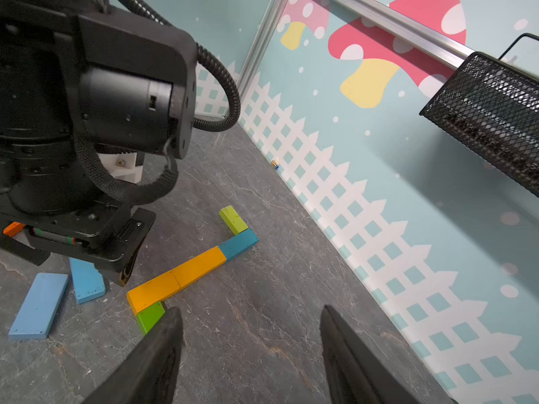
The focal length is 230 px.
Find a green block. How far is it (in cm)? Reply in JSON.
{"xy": [229, 215], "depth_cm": 46.4}
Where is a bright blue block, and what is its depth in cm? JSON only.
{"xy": [33, 320], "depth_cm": 23.2}
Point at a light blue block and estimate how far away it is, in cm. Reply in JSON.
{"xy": [245, 240], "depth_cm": 43.7}
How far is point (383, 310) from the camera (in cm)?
51.4
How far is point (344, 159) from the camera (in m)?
0.60
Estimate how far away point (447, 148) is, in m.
0.45
